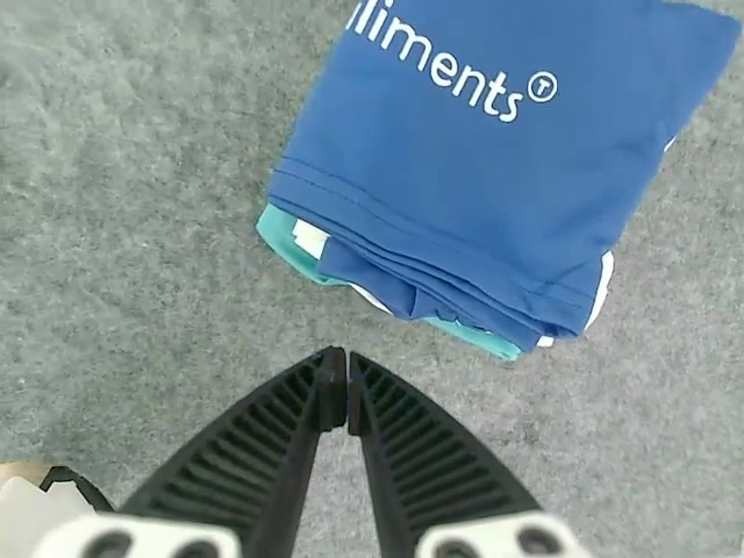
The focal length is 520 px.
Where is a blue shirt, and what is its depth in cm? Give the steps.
Position in the image: (500, 186)
Endpoints: (331, 52), (636, 207)
Size in pixels = √((636 − 331)² + (207 − 52)²) = 342 px
Actual size ≈ 14.5 cm
Depth = focal length × actual size / size in pixels = 520 × 14.5 / 342 = 22.0 cm
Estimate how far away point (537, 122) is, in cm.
22.9
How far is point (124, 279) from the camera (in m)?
0.248
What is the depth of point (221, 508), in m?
0.080
